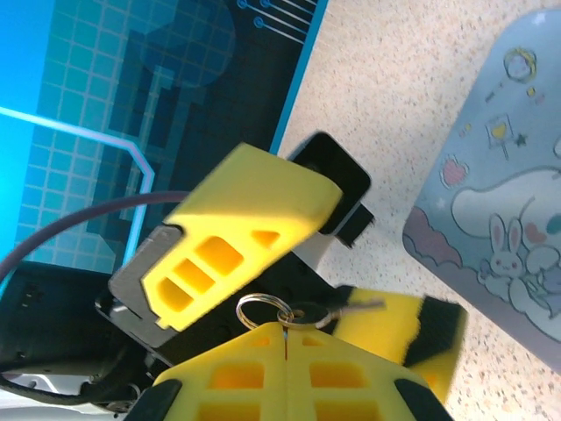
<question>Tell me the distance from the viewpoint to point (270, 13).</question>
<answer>Looks like 63.7 cm.</answer>
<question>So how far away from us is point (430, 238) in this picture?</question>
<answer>18.0 cm, roughly.</answer>
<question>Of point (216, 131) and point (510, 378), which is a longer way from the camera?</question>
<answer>It would be point (216, 131).</answer>
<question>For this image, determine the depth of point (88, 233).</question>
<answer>Estimated at 65.8 cm.</answer>
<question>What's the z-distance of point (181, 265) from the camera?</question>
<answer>9.2 cm from the camera.</answer>
